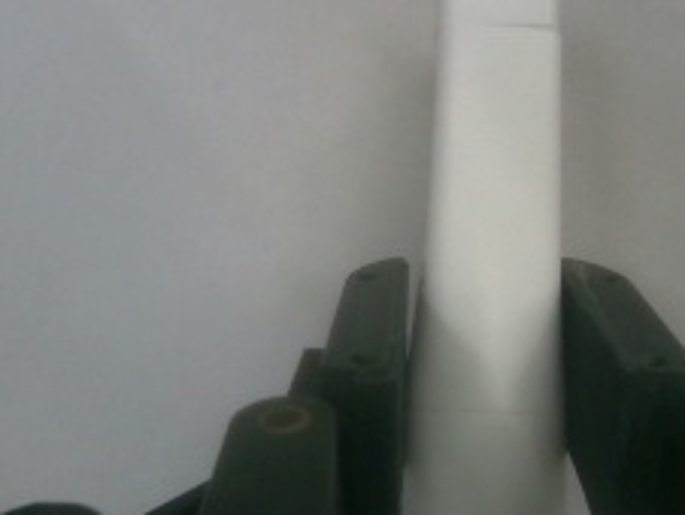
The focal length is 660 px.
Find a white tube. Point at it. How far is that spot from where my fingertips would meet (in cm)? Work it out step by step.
Where the fingertips would meet: pixel (475, 305), depth ≈ 11.2 cm
White tube: pixel (483, 455), depth ≈ 7.5 cm
Ahead = object depth - fingertip depth = 7.5 - 11.2 = -3.7 cm
Right of the fingertips ≈ -0.2 cm
Down from the fingertips ≈ 1.5 cm
Straight-line distance = sqrt(ahead^2 + right^2 + down^2) = sqrt((-3.7)^2 + (-0.2)^2 + 1.5^2) = 4.0 cm
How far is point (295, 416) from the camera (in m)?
0.06
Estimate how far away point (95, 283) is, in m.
0.12
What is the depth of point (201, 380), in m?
0.12
